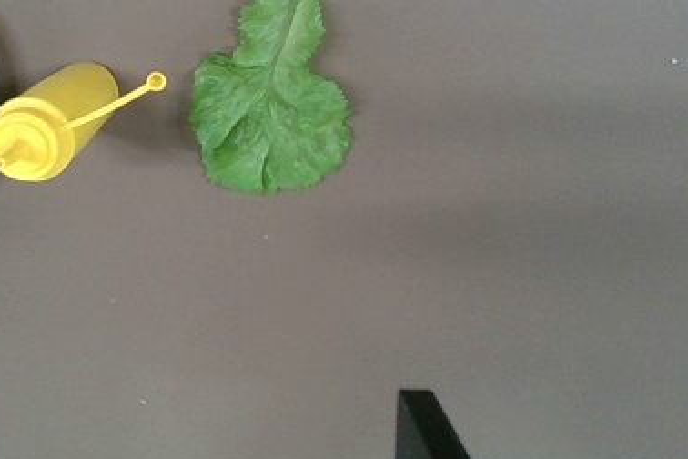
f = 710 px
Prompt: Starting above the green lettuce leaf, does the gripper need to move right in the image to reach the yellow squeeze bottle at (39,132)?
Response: no

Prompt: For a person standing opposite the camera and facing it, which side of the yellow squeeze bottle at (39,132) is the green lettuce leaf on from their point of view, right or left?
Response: left

